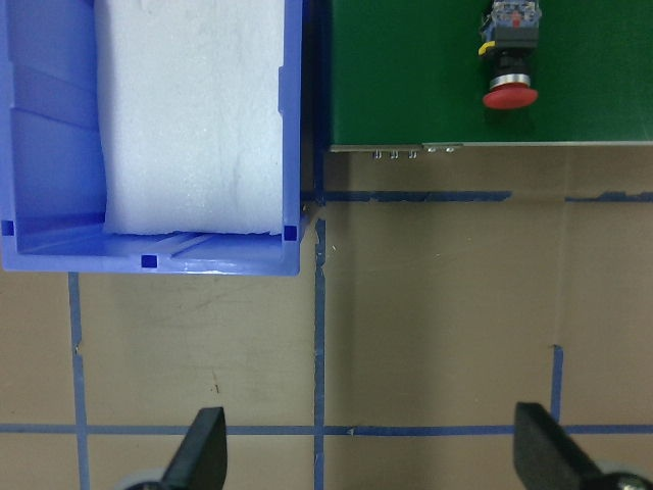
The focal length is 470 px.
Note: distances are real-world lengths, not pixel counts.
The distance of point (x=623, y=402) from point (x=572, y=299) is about 5 in.
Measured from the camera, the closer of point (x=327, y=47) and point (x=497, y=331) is point (x=327, y=47).
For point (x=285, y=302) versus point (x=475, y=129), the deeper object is point (x=285, y=302).
